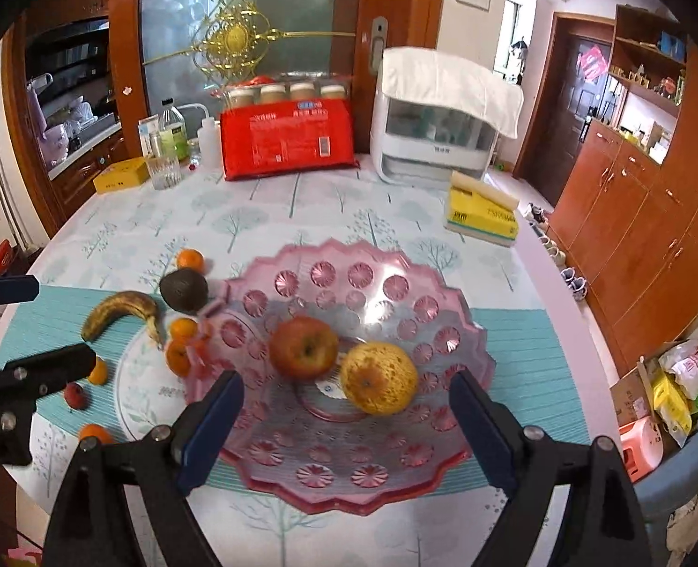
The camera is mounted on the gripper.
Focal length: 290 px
(1) Work out how far the dark avocado seen at 184,290 is from the red apple seen at 305,347.
(a) 4.4 centimeters
(b) 16.6 centimeters
(c) 8.6 centimeters
(d) 2.3 centimeters
Solution: (b) 16.6 centimeters
(2) Work out how far the yellow apple seen at 378,377 is from the point at 333,106.
(a) 108.4 centimeters
(b) 54.4 centimeters
Solution: (b) 54.4 centimeters
(3) Work out how far the red package seen at 288,139 is from the spotted banana seen at 115,311.
(a) 75.4 centimeters
(b) 126.1 centimeters
(c) 45.0 centimeters
Solution: (c) 45.0 centimeters
(4) Work out how far the cloth seen at 448,84 is from the yellow pack seen at 482,215.
(a) 25.1 centimeters
(b) 8.3 centimeters
(c) 14.5 centimeters
(d) 4.8 centimeters
Solution: (a) 25.1 centimeters
(5) Work out how far the point at 468,351 is from the yellow box seen at 120,175.
(a) 83.8 centimeters
(b) 161.3 centimeters
Solution: (a) 83.8 centimeters
(6) Work out how far the point at 483,116 is from the point at 573,293.
(a) 289.9 centimeters
(b) 156.1 centimeters
Solution: (b) 156.1 centimeters
(7) Give the 3D distance separating the point at 309,253 and the point at 572,430.
(a) 85.6 centimeters
(b) 39.5 centimeters
Solution: (b) 39.5 centimeters
(8) Can you tell if the yellow box seen at 120,175 is closer to the camera than the red apple seen at 305,347?
(a) No
(b) Yes
Solution: (a) No
